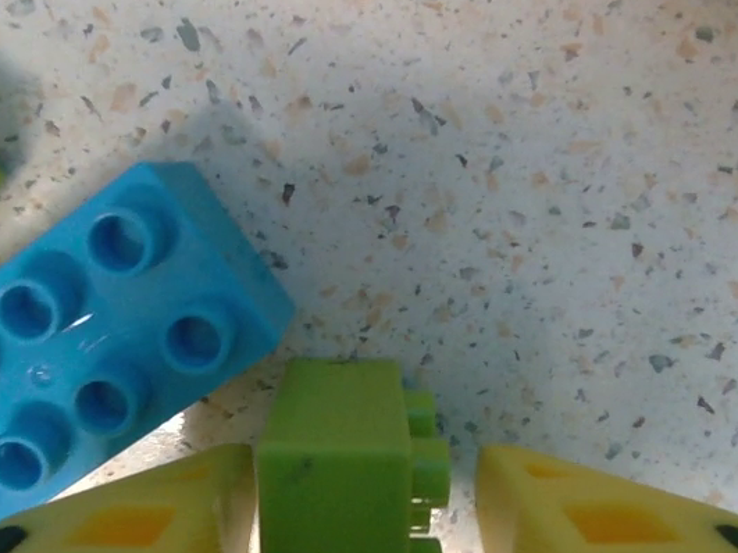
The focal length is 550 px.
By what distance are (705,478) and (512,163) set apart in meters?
0.069

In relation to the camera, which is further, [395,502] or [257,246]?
[257,246]

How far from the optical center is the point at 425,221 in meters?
0.092

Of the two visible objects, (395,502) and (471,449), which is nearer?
(395,502)

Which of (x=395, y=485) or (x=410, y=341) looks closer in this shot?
(x=395, y=485)

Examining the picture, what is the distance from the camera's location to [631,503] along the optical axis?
70mm

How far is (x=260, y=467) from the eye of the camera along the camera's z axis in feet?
0.220

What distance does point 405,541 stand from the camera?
2.74 inches

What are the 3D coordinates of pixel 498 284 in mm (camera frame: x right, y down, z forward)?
(22, 1, 94)

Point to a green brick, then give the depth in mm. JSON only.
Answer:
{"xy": [334, 485], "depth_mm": 67}

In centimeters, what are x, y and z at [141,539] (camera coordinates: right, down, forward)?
(-3.0, 3.5, 7.1)

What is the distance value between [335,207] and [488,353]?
3.7 centimetres

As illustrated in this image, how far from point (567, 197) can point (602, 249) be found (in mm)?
11

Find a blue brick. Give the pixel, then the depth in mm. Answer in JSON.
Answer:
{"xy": [77, 360], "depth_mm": 77}

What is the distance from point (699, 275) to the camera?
94mm

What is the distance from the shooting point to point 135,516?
70 millimetres

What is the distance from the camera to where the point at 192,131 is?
89 millimetres

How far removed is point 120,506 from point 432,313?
5.5cm

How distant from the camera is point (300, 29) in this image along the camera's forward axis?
8.5cm
